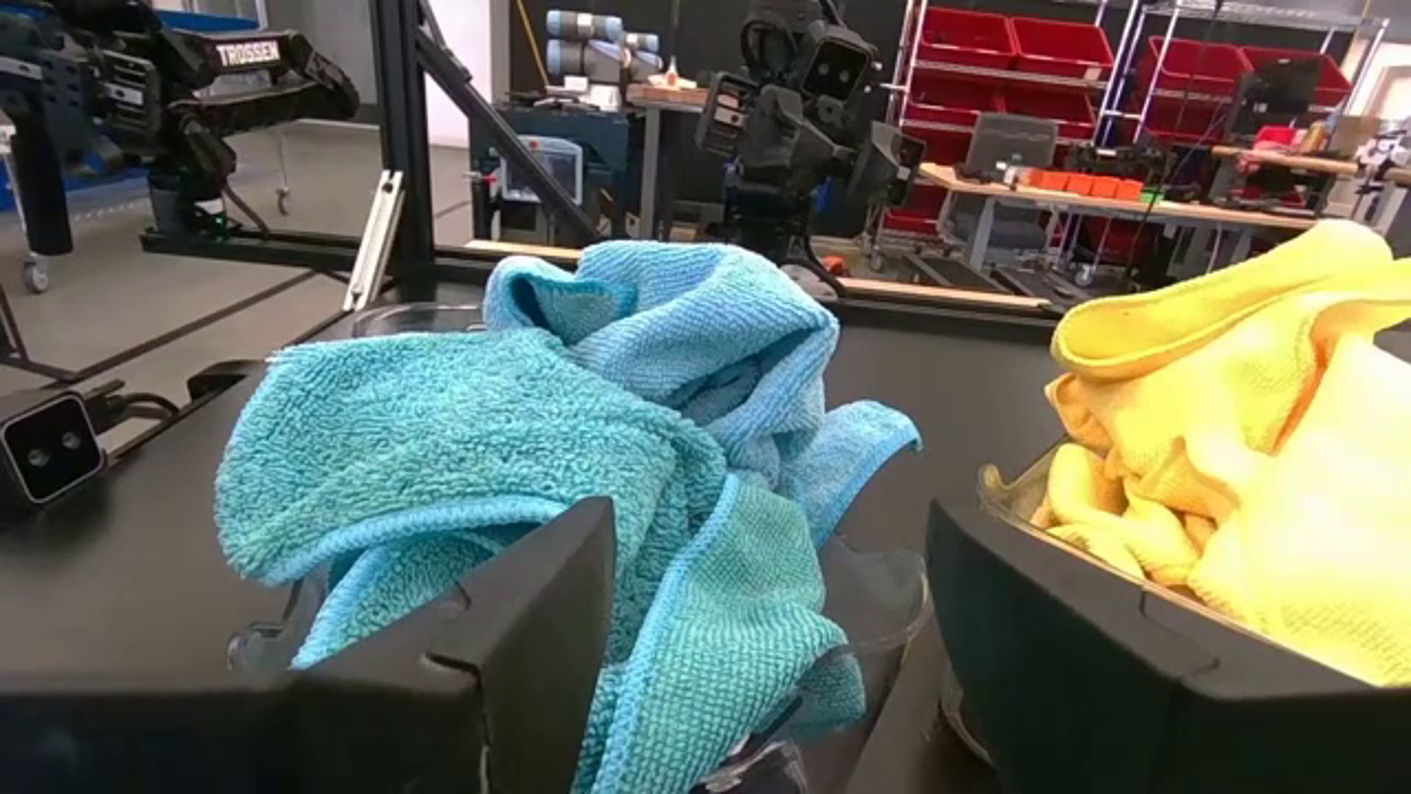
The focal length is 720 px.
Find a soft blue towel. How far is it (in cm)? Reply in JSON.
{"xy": [684, 318], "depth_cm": 21.9}
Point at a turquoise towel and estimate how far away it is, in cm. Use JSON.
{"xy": [419, 442], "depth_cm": 19.4}
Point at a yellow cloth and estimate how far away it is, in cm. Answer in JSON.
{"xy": [1231, 395], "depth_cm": 26.6}
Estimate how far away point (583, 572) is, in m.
0.084
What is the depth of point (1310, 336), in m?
0.256
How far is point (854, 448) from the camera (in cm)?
25.8
